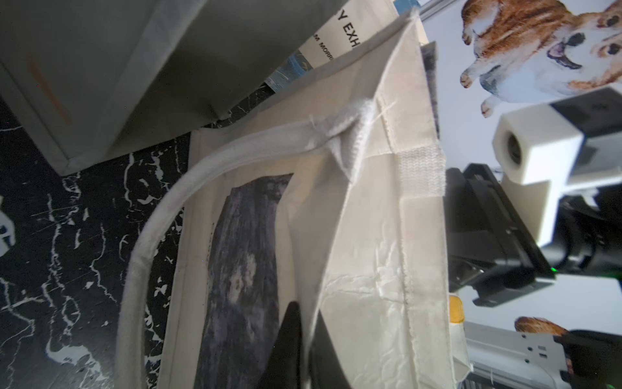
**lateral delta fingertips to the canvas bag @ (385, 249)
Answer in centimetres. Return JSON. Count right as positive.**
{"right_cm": 7.1}

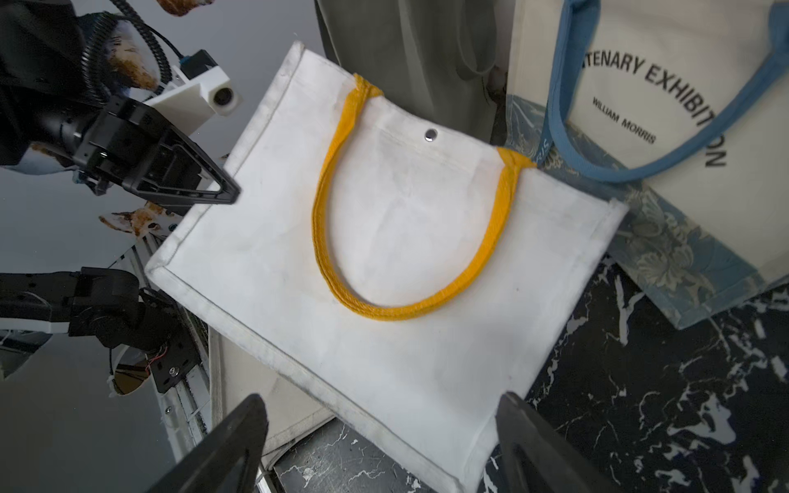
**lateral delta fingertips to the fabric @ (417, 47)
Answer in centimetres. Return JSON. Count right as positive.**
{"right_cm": 3.1}

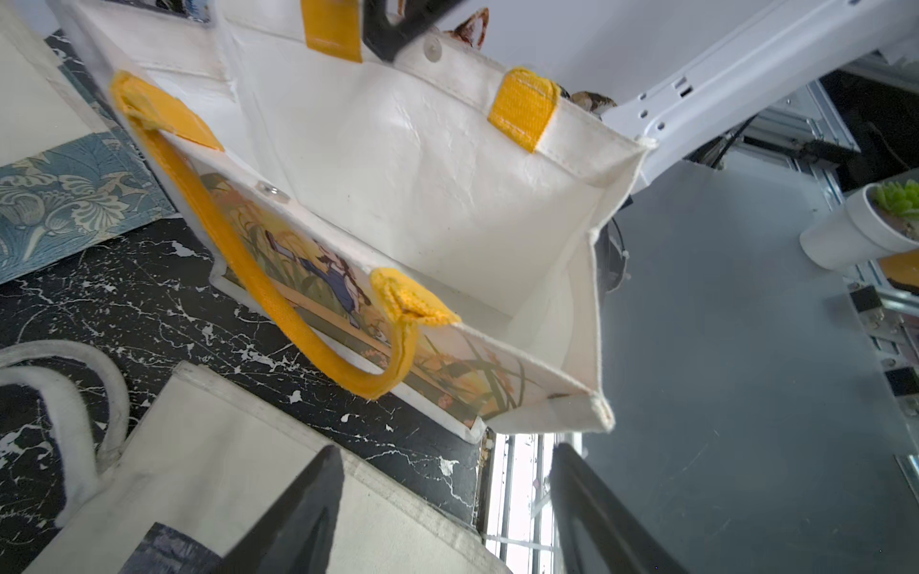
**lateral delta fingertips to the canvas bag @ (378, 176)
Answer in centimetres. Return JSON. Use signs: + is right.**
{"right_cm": -6.1}

